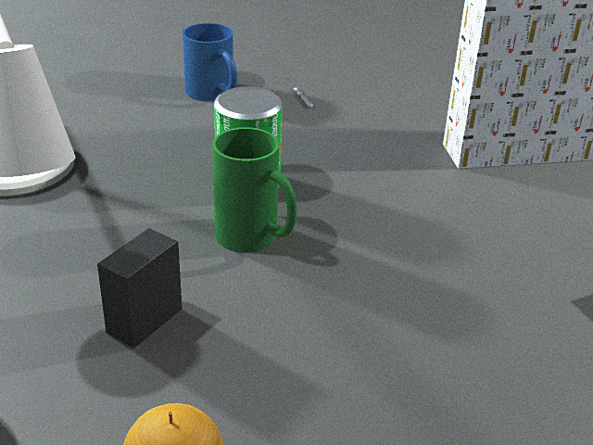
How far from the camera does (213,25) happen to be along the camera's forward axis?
1.153 m

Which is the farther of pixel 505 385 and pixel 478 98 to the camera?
pixel 478 98

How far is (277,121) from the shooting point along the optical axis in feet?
2.995

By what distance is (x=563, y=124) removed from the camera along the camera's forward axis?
3.332 ft

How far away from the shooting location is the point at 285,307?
80.7cm

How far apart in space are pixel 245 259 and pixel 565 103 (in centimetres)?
43.2

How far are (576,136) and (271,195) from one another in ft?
1.366

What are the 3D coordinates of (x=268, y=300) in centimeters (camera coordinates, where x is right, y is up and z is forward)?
(-2.7, -7.6, 81.4)

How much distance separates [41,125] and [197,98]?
52.4cm

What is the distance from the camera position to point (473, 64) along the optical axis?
953 millimetres

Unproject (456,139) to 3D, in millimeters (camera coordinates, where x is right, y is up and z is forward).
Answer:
(194, 101, 1025)

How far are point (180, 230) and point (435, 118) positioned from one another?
1.358 feet

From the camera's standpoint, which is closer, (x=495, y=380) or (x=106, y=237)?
(x=495, y=380)

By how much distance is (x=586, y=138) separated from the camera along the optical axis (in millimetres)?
1033

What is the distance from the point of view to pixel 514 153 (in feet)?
3.372

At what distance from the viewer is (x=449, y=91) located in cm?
120.0

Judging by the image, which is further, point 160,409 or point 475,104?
point 475,104

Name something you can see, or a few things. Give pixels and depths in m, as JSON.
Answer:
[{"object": "mug", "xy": [208, 60], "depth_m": 1.115}]
